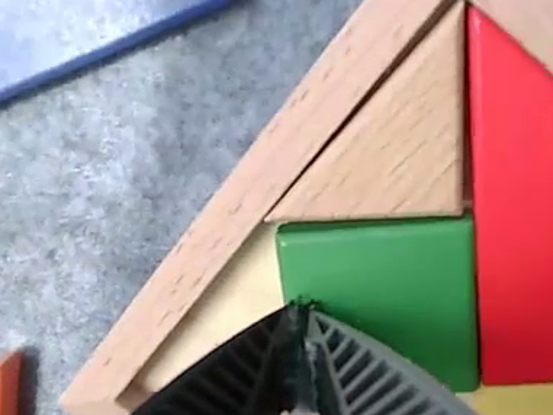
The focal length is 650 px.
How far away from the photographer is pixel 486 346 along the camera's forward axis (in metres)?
0.12

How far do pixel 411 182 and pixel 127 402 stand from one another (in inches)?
2.96

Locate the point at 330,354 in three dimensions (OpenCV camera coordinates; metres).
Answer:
(0.009, 0.024, 0.108)

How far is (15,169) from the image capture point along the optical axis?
13.3cm

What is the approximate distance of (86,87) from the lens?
125 millimetres

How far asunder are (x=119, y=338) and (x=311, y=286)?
1.62 inches

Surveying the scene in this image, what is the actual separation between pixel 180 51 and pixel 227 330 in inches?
2.16

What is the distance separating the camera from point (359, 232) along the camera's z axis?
114 millimetres

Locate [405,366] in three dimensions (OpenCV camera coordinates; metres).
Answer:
(0.020, 0.025, 0.100)

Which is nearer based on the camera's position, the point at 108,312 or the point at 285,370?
the point at 285,370

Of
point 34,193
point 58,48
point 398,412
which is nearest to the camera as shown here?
point 398,412

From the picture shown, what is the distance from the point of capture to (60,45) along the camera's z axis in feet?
0.37

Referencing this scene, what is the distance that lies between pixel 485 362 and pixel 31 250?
0.09m

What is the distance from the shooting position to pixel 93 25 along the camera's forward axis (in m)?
0.11

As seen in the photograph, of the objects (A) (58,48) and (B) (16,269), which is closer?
(A) (58,48)

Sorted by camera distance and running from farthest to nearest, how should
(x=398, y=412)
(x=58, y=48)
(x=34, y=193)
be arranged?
(x=34, y=193) > (x=58, y=48) > (x=398, y=412)

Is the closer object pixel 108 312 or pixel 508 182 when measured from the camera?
pixel 508 182

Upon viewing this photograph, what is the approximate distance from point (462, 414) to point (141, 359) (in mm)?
68

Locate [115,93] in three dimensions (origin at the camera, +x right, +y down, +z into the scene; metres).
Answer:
(-0.029, -0.021, 0.124)

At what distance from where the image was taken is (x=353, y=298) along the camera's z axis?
11.7cm

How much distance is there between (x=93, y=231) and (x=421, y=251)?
0.07 m

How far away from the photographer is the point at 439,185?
109 mm

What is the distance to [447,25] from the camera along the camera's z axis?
0.330ft
